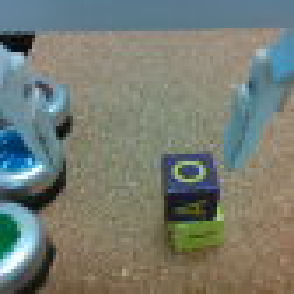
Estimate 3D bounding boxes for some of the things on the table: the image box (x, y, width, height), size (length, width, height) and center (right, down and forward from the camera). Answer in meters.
1. green letter block: [168, 206, 56, 46]; [0.040, 0.014, 0.033]; [0.036, 0.063, 0.269] m

